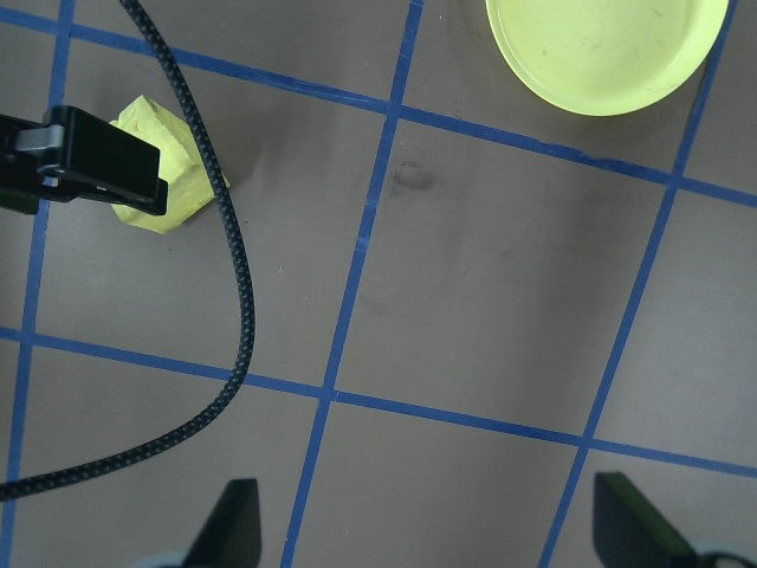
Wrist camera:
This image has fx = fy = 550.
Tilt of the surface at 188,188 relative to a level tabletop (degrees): 62
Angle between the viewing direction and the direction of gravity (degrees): 14
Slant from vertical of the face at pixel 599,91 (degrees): 68
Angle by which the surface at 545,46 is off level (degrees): 3
